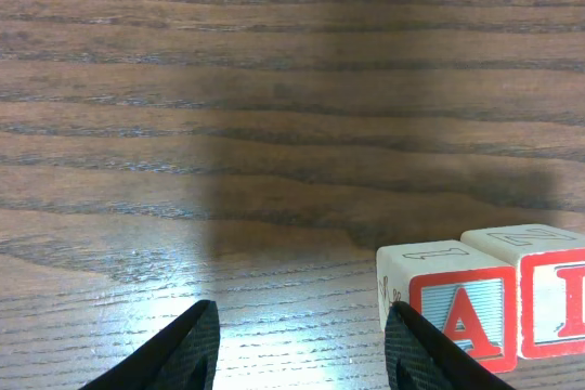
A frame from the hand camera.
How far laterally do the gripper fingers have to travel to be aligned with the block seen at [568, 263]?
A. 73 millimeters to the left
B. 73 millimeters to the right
B
